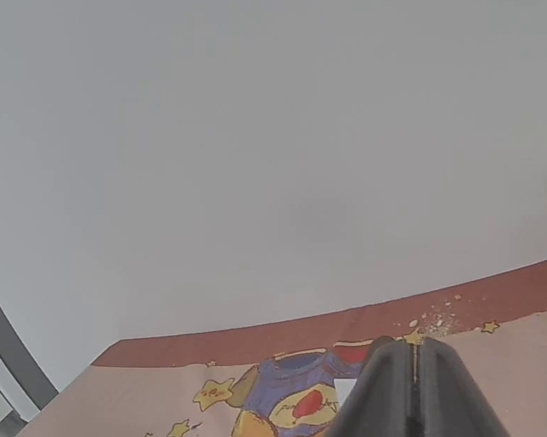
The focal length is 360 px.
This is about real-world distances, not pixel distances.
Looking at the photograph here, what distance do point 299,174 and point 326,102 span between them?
104mm

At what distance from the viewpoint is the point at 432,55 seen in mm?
338

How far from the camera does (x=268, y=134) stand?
1.579 feet

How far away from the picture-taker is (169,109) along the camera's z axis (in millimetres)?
553

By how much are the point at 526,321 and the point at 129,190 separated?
0.645 m

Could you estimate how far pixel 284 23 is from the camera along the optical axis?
40.9 cm

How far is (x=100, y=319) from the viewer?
0.956 metres

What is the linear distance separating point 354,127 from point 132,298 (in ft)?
2.071

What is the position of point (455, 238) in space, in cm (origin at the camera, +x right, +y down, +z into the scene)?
(21.7, 3.0, 41.2)

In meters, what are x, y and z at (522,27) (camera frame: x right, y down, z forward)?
(0.242, -0.195, 0.276)

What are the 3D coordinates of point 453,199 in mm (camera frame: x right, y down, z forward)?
(206, -18, 393)

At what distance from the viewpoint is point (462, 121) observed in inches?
13.79

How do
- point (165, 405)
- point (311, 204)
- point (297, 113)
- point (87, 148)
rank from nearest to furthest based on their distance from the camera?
point (297, 113) → point (311, 204) → point (165, 405) → point (87, 148)

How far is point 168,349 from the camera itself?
74.0 cm

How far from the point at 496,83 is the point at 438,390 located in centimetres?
36.0

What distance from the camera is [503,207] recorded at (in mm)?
365

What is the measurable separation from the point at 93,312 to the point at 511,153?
3.301 ft

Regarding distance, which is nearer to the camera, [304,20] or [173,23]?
[304,20]

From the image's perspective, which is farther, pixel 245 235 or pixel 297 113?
pixel 245 235

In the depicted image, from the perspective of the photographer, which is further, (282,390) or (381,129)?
(282,390)

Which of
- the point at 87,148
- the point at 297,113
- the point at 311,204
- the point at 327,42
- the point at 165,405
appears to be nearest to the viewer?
the point at 327,42

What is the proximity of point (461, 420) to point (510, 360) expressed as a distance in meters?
0.304

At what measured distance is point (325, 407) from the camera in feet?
1.261
